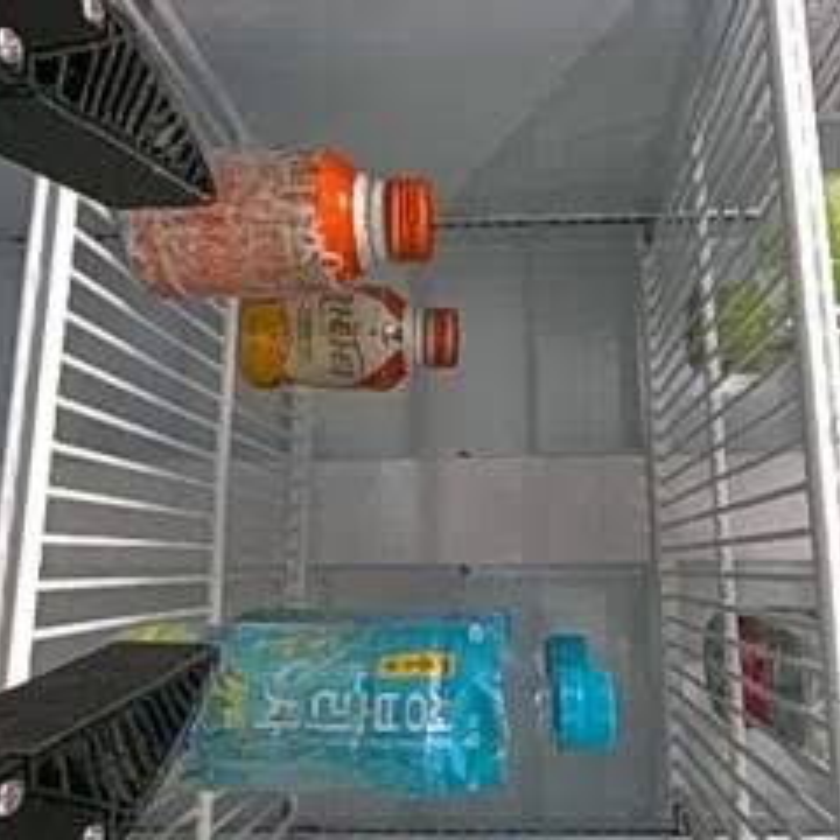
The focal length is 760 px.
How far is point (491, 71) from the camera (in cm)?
42.9
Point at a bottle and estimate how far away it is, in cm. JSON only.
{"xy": [306, 218], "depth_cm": 31.6}
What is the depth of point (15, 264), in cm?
65.9
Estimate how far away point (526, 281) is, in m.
0.64
